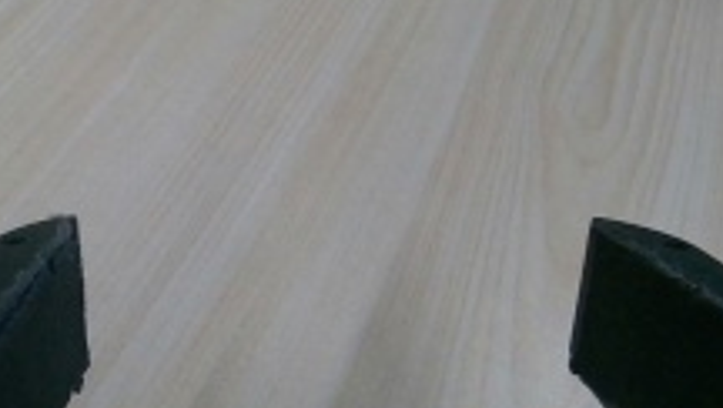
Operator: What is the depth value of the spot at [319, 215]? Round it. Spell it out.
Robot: Seventeen centimetres
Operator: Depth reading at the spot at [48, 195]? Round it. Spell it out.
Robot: Fifteen centimetres
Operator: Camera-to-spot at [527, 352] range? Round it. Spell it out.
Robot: Sixteen centimetres
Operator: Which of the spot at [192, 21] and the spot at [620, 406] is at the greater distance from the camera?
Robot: The spot at [192, 21]
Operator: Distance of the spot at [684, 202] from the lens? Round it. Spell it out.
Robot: Twenty centimetres
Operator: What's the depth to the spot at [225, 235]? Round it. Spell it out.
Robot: Sixteen centimetres
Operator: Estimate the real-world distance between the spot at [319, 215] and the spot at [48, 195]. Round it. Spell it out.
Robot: Six centimetres
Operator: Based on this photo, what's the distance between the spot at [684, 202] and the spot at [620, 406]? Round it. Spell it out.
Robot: Twelve centimetres
